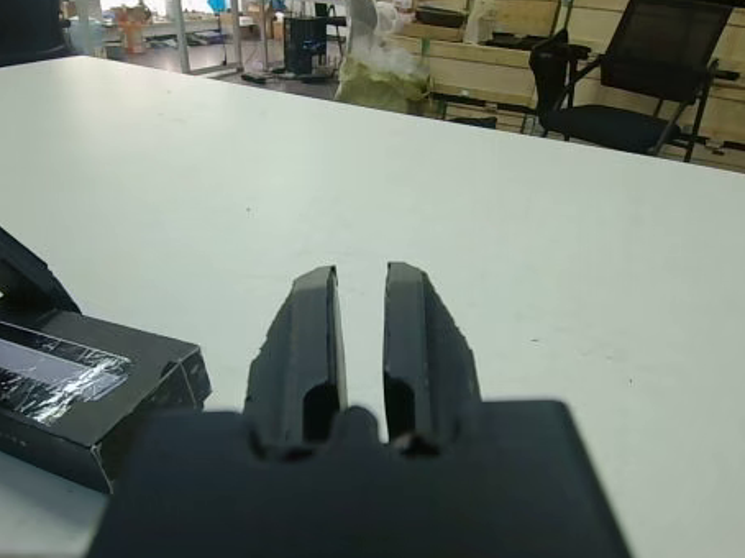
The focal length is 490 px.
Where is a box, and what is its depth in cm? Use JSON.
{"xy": [53, 386], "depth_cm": 18.0}
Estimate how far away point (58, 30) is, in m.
2.035
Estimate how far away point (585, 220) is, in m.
0.405
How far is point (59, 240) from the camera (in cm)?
32.9
